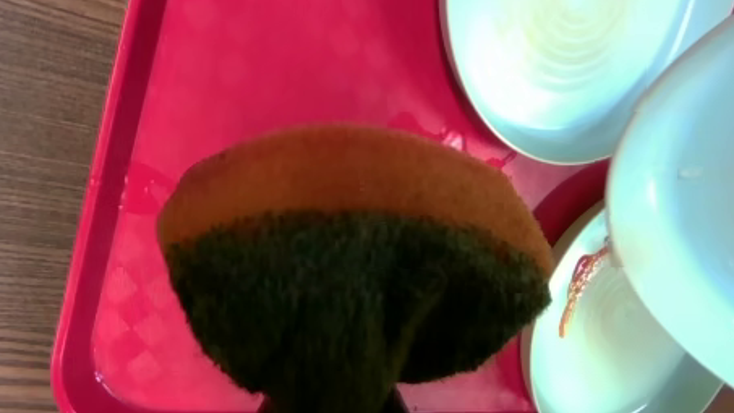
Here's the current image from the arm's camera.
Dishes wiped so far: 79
Query: Judging by depth only, is the red tray at (x=255, y=51) nearer to the viewer than the sponge at (x=352, y=255)? Answer yes or no.
Result: no
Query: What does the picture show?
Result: An orange and dark green sponge is held over a red tray on a wooden surface, with white dishes on the right, one marked with a reddish-brown smear.
Query: From the camera, how far is pixel (x=305, y=240)? [cm]
Result: 7.1
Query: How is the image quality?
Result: Bright background, with the close foreground dark and soft
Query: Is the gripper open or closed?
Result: Closed on a sponge
Query: From the viewpoint of this shot, is pixel (x=535, y=188) under 20 cm away? Answer yes or no.
Result: no
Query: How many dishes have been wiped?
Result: 79 dishes
Query: distance from camera to pixel (x=64, y=251)? [cm]
Result: 19.8
